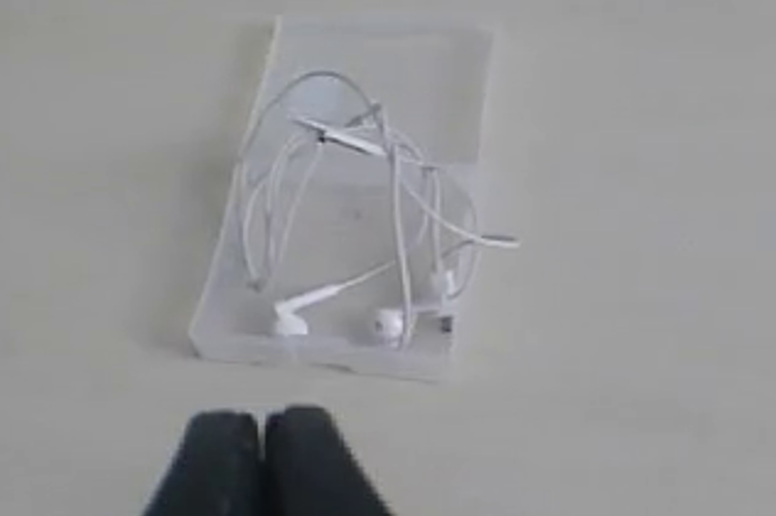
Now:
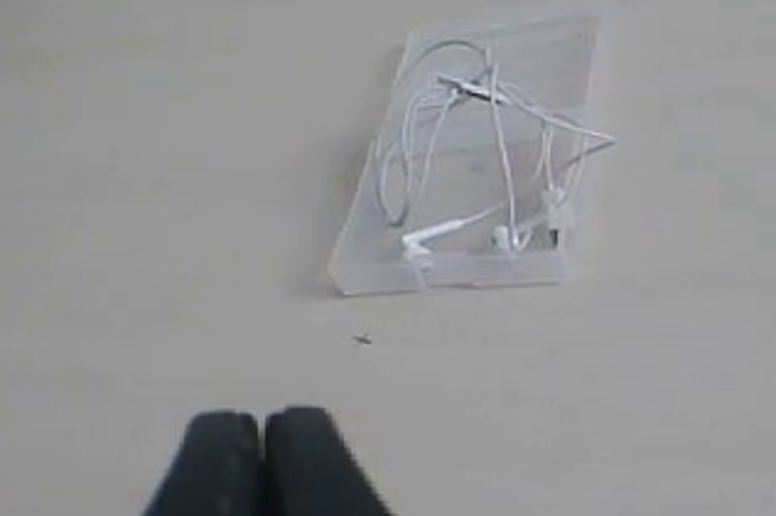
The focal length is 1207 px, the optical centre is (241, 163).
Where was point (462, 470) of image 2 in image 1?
out of view
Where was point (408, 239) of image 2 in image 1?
[282, 308]
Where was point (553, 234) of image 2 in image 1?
[438, 323]
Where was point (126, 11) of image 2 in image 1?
out of view
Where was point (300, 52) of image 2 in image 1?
[147, 13]
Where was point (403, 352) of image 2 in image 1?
hidden
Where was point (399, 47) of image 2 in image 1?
[262, 31]
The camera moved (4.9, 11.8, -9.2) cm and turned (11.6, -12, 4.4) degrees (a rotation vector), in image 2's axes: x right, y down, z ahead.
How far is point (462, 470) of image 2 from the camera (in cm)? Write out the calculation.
Match in image 1: out of view, so can't triangulate
Depth by eye ≈ 46.7 cm
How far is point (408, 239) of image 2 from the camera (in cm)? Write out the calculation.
Match in image 1: (282, 308)
Lens distortion: small
Without the rotation = (282, 308) rotated by (-11.6, 12, -4.4) degrees = (572, 561)
Parallax in y = 561 - 239 = 322 px
Pixels from centre = 561 - 163 = 398 px
Depth = (focal length * move down - pixels from centre * move ahead) / parallax = (1207 * 11.8 - 398 * (-9.2)) / 322 = (14242.6 - (-3661.6)) / 322 = 17904.2 / 322 = 55.6 cm
